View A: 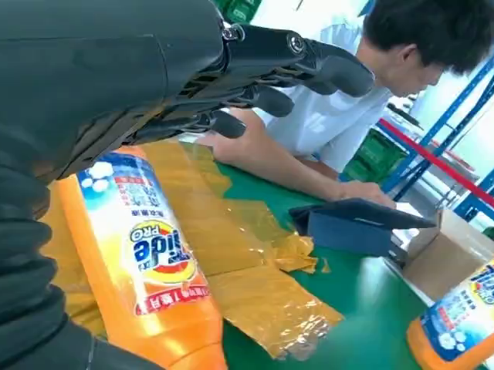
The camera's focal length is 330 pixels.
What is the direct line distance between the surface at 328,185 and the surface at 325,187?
0.009 m
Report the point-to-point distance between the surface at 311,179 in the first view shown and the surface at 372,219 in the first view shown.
0.161 m
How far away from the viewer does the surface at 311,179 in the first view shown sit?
0.666 m
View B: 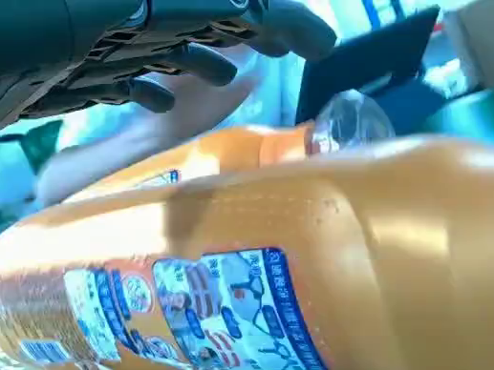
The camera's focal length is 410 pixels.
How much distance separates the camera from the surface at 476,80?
0.527 m
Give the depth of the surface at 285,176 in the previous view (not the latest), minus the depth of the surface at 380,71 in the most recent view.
0.169 m
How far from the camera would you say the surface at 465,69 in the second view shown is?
0.527 m
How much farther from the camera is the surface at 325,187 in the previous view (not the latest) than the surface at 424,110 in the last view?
0.162 m
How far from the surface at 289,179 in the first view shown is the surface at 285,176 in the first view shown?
0.012 m
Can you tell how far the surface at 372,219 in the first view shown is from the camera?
0.548 m
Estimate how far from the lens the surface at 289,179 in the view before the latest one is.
0.654 m
